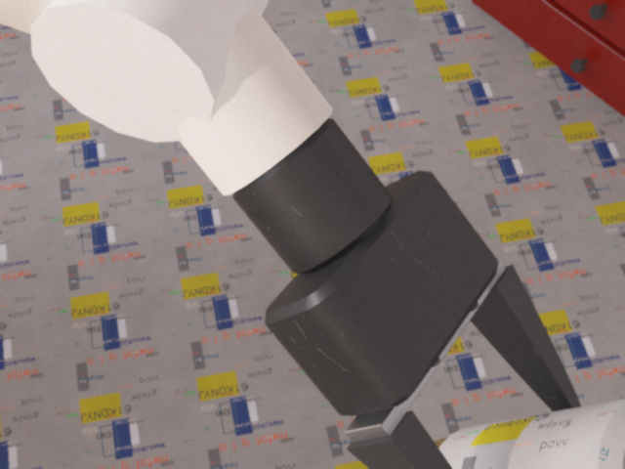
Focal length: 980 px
[request] how far pixel (339, 108) from pixel (302, 147)
Give it in metres.
[reply] Approximately 1.48 m.
[request] Depth to pixel (193, 137), please. Give it in metres.
[reply] Approximately 0.36 m.
[request] Less than 4 m from the camera: is that where pixel (451, 352) is?
[reply] Yes.
[request] Between pixel (10, 30) and pixel (169, 463), which is further from where the shot was taken?
[reply] Pixel (10, 30).
[request] what is distance of pixel (339, 108) to the camera
Give it in metres.
[reply] Approximately 1.82 m.
[request] From this vantage point, how far off is pixel (336, 112)? Give it in metres.
[reply] Approximately 1.82 m.
[request] Looking at this photo, what's the depth of pixel (302, 147)? Give it in metres.
[reply] Approximately 0.36 m.
[request] Quick check: how far is pixel (193, 137) from pixel (336, 112)? Give it in metres.
[reply] Approximately 1.47 m.
